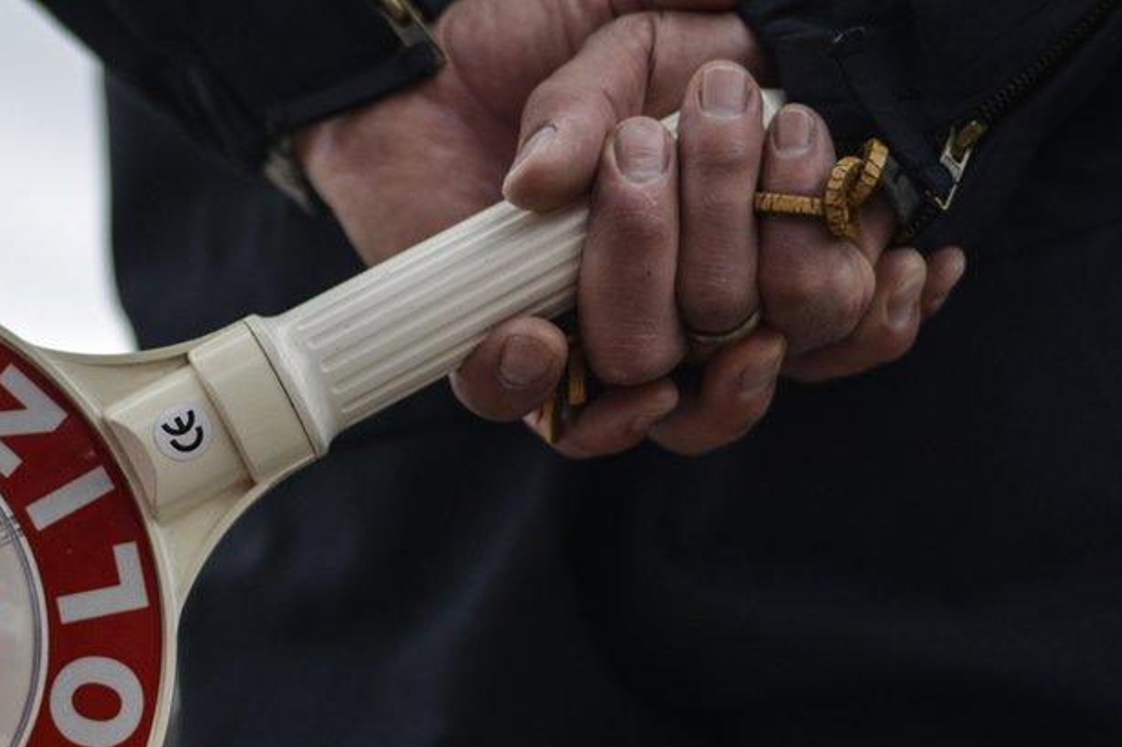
Determine whether the ribbed handle grip is wider than 0.01 meters. (Y/N)
=> Y
Report the depth value at the ribbed handle grip. Give it in m. Tell me briefly.
=> From the viewpoint of this photo, the ribbed handle grip is 0.575 meters away.
Longest visible extent of the ribbed handle grip, in m? Tell me briefly.
=> Measured end to end, the ribbed handle grip is approximately 0.129 meters.
